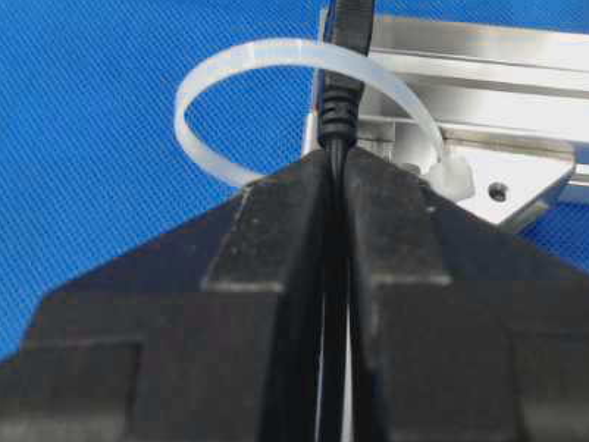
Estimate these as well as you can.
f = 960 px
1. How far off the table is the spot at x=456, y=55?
around 2.9cm
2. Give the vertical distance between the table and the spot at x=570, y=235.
around 0.0cm
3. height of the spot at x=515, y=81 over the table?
around 2.8cm
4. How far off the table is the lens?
around 19.6cm
